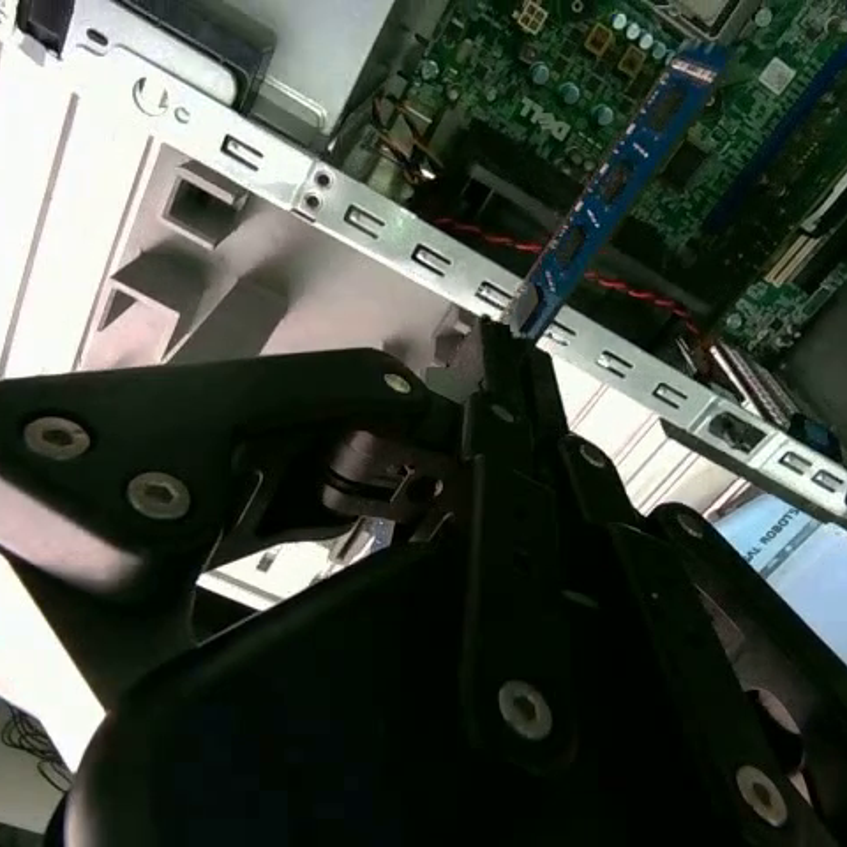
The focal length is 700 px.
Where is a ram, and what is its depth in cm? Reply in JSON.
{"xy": [620, 173], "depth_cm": 15.0}
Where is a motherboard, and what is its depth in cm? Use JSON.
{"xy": [634, 73], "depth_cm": 31.1}
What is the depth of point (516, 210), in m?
0.21
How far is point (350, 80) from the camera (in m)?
0.19
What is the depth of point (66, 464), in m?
0.07
